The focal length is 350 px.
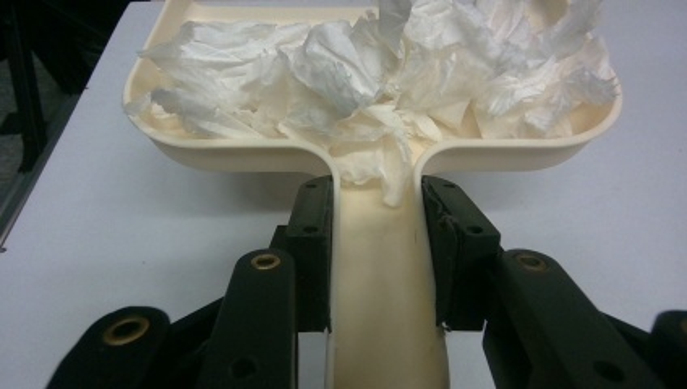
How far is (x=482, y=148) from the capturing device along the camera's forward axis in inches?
3.93

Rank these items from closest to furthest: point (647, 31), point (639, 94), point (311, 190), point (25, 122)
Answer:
point (311, 190) < point (639, 94) < point (647, 31) < point (25, 122)

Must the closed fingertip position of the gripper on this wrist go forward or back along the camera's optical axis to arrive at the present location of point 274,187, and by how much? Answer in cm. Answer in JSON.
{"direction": "forward", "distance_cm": 8.1}

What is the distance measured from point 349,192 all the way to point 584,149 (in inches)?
7.44

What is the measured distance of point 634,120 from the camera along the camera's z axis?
0.782 feet

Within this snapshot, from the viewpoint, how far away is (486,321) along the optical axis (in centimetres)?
7.5

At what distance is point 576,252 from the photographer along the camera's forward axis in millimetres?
175

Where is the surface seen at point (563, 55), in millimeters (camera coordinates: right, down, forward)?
(78, -50, 125)

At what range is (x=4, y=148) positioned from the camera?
1.014 meters

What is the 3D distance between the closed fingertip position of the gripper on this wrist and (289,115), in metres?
0.045

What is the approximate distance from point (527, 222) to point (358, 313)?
0.135 m

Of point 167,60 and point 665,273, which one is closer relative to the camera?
point 167,60

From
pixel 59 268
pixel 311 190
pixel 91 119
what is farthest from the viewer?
pixel 91 119

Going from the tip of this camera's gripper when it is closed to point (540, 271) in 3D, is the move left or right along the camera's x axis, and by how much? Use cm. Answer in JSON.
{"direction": "right", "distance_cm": 2.8}

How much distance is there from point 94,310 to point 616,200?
0.269 meters

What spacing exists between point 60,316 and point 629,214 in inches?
11.13

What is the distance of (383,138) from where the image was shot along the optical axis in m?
0.113

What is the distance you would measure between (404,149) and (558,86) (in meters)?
0.058

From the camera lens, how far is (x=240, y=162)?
105 millimetres

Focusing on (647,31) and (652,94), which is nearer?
(652,94)

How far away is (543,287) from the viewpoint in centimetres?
6.2

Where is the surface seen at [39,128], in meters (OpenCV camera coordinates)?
(-0.885, -0.193, 1.016)

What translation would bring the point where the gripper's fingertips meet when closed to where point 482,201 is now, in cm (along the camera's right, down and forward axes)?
(6.6, -0.4, 7.8)

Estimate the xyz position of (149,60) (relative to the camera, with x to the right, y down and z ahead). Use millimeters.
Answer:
(-68, -47, 123)

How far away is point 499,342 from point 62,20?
1.423 metres

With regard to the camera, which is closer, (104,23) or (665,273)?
(665,273)

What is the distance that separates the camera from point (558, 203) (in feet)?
0.634
